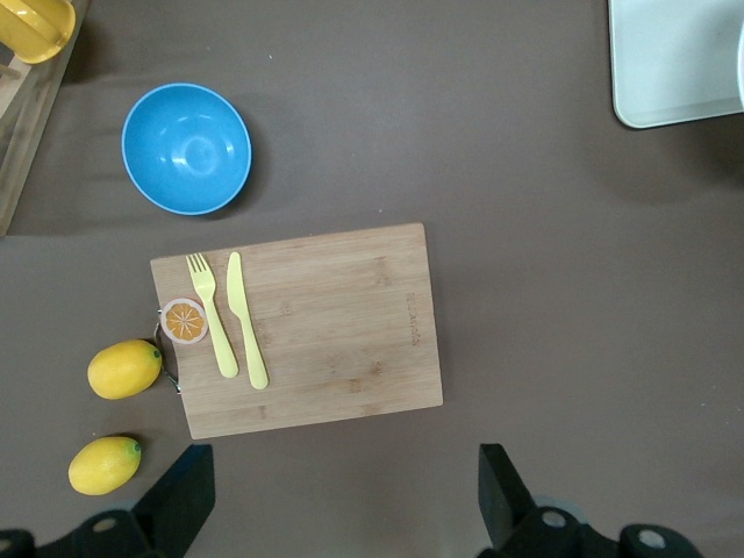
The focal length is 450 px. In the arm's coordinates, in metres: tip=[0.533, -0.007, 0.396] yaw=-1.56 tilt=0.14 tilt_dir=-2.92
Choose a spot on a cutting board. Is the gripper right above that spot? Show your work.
Cutting board: pixel (309, 327)
Where the gripper would land: (357, 264)
Gap right in the picture ≈ -0.062 m
Gap up in the picture ≈ -0.075 m
Picture right, in the arm's axes = (cos(yaw), sin(yaw)) = (cos(-1.56), sin(-1.56)) = (0.011, -1.000)
Picture up, in the arm's axes = (-sin(yaw), cos(yaw)) = (1.000, 0.011)
Move = gap right * picture right + gap up * picture up = -0.062 * (0.011, -1.000) + (-0.075) * (1.000, 0.011) = (-0.076, 0.061) m
Target = tip + move = (0.533, -0.007) + (-0.076, 0.061) = (0.457, 0.054) m
Distance to move = sqrt((-0.076)^2 + 0.061^2) = 0.097 m
Lined up (within 0.02 m)? 0.097 >= 0.02, so no
